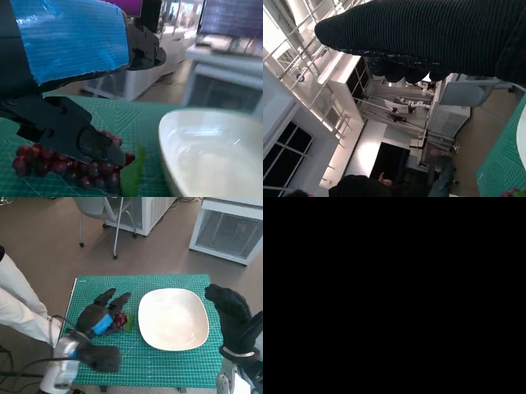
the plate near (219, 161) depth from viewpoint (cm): 29
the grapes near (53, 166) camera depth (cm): 20
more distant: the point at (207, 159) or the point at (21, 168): point at (207, 159)
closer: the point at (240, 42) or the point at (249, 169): point at (249, 169)
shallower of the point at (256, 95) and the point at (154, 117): point at (154, 117)
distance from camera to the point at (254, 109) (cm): 139
